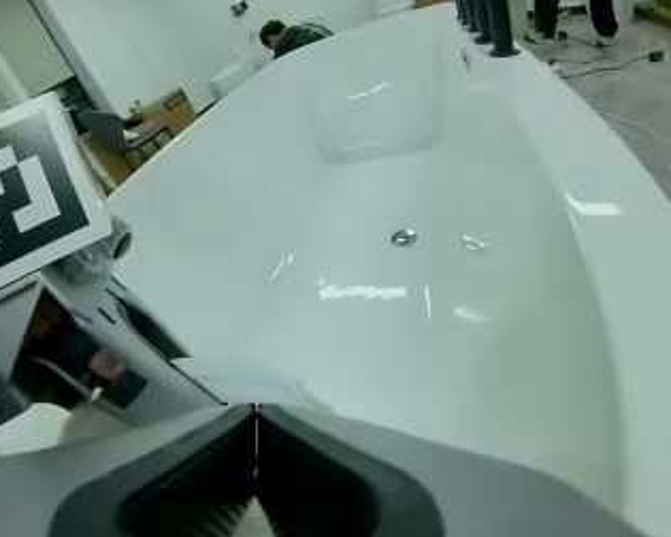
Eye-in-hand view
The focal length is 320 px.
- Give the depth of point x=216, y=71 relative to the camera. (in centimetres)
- Roughly 331 centimeters.
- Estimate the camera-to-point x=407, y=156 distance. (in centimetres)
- Roughly 110 centimeters.
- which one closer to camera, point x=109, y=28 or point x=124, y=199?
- Point x=124, y=199.
